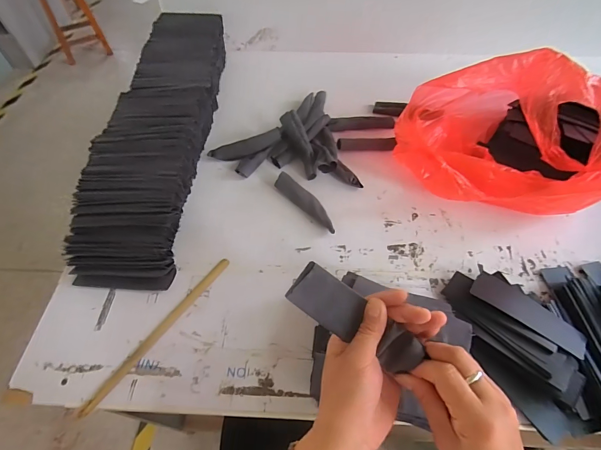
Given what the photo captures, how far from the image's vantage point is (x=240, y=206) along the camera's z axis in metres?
0.608

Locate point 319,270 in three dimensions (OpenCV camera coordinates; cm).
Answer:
(1.9, 4.4, 32.8)

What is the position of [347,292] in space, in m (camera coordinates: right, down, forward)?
(0.045, 0.064, 0.325)

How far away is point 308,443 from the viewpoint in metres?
0.282

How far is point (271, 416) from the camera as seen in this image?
42.9cm

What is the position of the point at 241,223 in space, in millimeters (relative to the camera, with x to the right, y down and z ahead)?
(-102, -3, 588)

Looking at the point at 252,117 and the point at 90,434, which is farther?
the point at 90,434

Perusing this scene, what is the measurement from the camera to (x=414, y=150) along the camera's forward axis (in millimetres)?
559

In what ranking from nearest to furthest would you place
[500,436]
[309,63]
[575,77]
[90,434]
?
[500,436] → [575,77] → [309,63] → [90,434]

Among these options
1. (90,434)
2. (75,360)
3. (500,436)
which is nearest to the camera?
(500,436)

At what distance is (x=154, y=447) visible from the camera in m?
1.057

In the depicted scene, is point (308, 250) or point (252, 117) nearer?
point (308, 250)

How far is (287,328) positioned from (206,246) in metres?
0.195

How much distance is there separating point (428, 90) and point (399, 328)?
0.498m

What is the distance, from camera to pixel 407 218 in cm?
60.5

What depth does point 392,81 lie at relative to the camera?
2.668ft

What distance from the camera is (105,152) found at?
55.3 cm

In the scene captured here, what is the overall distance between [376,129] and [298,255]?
1.064 ft

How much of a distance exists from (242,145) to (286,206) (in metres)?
0.171

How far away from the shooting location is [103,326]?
49.5 centimetres

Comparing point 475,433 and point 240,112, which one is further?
point 240,112

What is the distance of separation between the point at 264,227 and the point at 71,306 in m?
0.311

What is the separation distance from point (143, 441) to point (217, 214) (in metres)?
0.908
